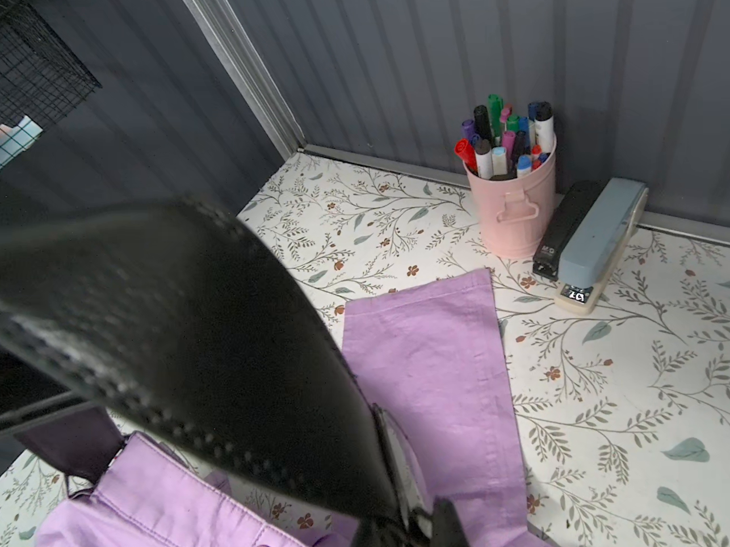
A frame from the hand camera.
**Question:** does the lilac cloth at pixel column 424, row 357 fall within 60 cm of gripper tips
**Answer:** Yep.

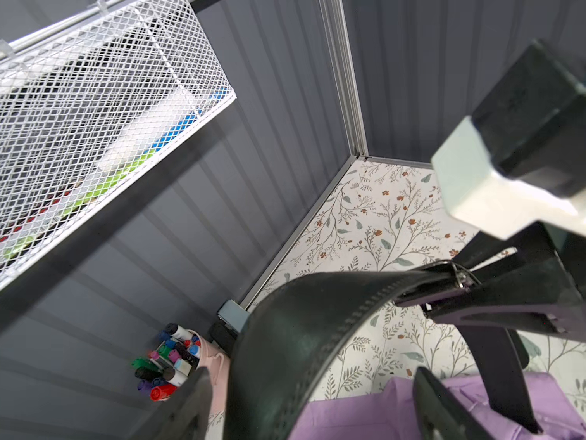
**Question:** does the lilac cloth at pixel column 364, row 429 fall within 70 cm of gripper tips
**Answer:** Yep.

